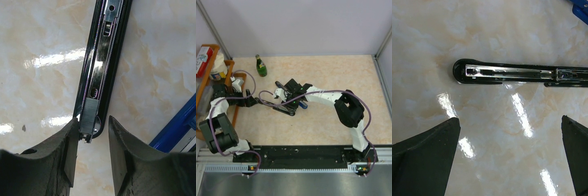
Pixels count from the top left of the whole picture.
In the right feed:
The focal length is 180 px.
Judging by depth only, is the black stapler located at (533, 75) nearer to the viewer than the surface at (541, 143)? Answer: yep
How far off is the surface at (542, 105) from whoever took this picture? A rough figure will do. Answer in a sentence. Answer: In camera coordinates, the surface at (542, 105) has a depth of 26 cm.
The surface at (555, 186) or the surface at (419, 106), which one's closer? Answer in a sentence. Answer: The surface at (419, 106) and the surface at (555, 186) differ in depth, and the closer of them is the surface at (419, 106).
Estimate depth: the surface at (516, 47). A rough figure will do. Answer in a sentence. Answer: The image puts the surface at (516, 47) at a depth of 25 cm.
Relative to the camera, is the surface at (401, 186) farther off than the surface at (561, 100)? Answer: nope
